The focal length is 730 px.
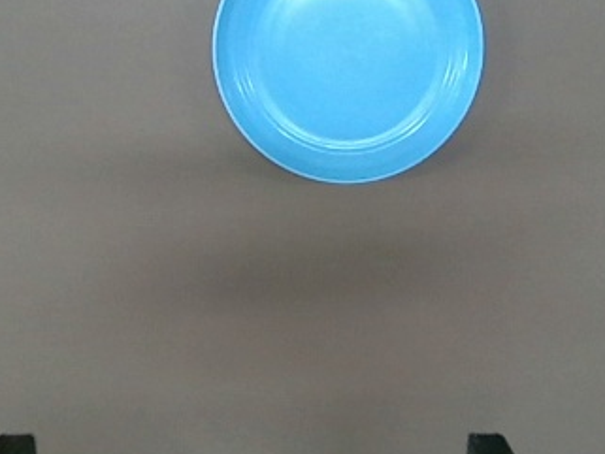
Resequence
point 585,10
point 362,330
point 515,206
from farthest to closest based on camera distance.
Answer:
point 362,330 > point 515,206 > point 585,10

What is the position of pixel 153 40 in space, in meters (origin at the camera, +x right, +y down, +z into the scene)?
(-0.114, -0.144, 0.552)

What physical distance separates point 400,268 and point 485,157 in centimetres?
11.3

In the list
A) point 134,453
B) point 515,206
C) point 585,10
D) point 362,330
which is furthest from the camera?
point 134,453

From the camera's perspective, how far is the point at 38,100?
570 mm

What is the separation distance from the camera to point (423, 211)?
587mm

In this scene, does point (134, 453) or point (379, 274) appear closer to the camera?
point (379, 274)

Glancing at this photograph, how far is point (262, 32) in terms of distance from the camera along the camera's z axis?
1.762 ft

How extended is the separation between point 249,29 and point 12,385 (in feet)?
1.236

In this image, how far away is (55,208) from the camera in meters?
0.597

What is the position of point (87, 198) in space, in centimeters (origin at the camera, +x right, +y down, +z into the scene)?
(-17.5, -2.4, 59.4)

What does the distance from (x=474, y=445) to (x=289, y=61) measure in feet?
1.422

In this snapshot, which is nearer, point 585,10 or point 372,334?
point 585,10

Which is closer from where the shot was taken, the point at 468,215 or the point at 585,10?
the point at 585,10

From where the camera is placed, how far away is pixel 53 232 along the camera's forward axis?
1.981ft

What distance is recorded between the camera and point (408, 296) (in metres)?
0.610

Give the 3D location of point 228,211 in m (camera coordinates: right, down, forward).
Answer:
(-0.060, -0.013, 0.593)

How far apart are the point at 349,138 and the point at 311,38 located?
8.1 cm

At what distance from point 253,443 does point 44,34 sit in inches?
15.31

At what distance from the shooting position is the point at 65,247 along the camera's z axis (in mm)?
608

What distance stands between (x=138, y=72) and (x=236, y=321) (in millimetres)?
221

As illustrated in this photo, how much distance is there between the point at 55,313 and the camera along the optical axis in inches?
24.68

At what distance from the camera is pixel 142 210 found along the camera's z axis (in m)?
0.595
